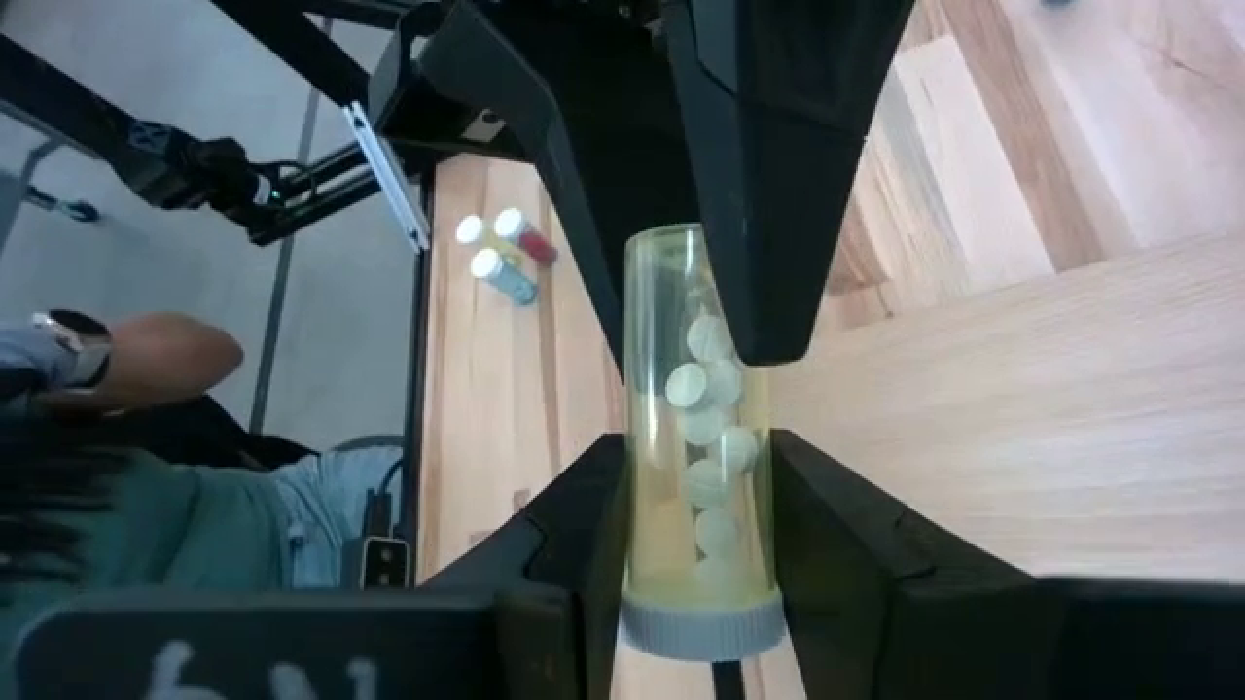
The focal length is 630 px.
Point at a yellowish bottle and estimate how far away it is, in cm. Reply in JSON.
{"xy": [703, 599], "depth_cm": 8.7}
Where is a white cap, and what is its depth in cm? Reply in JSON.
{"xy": [469, 234], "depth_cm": 53.1}
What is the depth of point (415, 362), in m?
0.596
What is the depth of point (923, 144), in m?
0.444
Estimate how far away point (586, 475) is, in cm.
8.8
